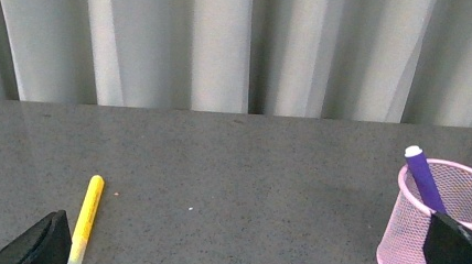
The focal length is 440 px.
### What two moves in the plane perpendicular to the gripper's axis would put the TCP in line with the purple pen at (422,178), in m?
right by 0.182; down by 0.152

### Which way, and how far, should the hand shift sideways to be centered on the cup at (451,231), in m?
right by 0.043

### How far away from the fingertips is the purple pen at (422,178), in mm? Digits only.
333

